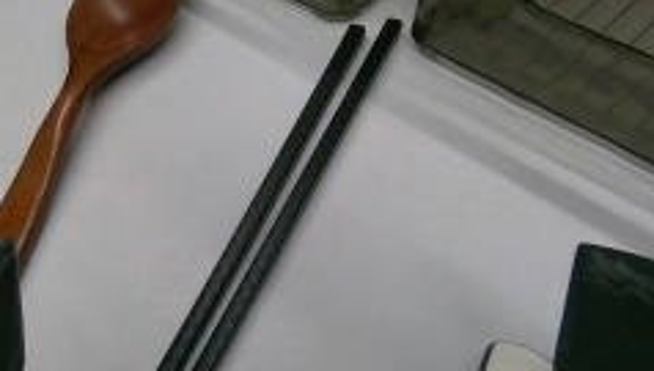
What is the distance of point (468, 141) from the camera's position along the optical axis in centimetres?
19.7

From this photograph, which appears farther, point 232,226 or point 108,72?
point 108,72

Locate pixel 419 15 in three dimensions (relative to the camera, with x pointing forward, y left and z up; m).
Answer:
(0.216, -0.030, 0.058)

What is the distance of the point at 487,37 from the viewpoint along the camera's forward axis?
202 millimetres

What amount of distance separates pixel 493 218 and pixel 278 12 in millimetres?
119

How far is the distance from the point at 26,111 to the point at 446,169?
0.465 feet

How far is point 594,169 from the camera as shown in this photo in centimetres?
19.2

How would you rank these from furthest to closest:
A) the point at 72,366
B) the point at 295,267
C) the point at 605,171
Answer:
1. the point at 605,171
2. the point at 295,267
3. the point at 72,366

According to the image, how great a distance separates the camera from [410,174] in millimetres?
187

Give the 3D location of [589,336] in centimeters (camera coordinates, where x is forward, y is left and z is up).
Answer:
(8.9, -3.6, -2.1)

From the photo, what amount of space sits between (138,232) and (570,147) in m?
0.133

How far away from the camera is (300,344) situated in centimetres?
14.8

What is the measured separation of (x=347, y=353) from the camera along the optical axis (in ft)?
0.483

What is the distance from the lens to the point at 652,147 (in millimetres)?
190

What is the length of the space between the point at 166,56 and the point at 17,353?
161 mm

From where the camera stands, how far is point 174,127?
19.4 centimetres

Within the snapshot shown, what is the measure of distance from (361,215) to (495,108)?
2.56 inches

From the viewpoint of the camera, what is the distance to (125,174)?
0.592 feet

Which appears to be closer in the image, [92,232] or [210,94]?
[92,232]

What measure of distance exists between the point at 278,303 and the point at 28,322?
0.218 ft

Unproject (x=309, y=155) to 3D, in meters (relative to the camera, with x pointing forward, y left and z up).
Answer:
(0.190, 0.006, 0.009)

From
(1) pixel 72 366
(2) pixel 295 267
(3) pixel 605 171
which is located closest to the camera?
(1) pixel 72 366

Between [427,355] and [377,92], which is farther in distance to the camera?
[377,92]
